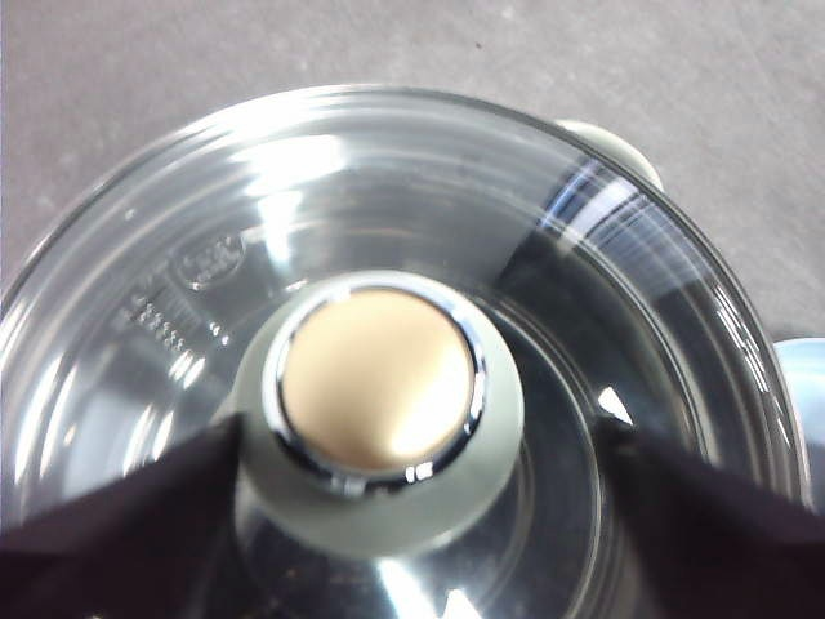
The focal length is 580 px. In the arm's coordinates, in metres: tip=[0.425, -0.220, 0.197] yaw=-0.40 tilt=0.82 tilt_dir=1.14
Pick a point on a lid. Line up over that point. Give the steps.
Lid: at (414, 280)
Spot straight below the gripper: (421, 428)
Gap right in the picture: about -0.002 m
Gap up in the picture: about 0.031 m
Picture right, in the arm's axes = (cos(yaw), sin(yaw)) = (cos(-0.40), sin(-0.40)) = (0.921, -0.389)
Picture up, in the arm's axes = (-sin(yaw), cos(yaw)) = (0.389, 0.921)
Move = gap right * picture right + gap up * picture up = -0.002 * (0.921, -0.389) + 0.031 * (0.389, 0.921) = (0.010, 0.029) m
Goal = tip + move = (0.425, -0.220) + (0.010, 0.029) = (0.435, -0.191) m
Distance to move = sqrt(0.010^2 + 0.029^2) = 0.031 m
Lined up before moving (within 0.02 m)? 0.031 >= 0.02, so no
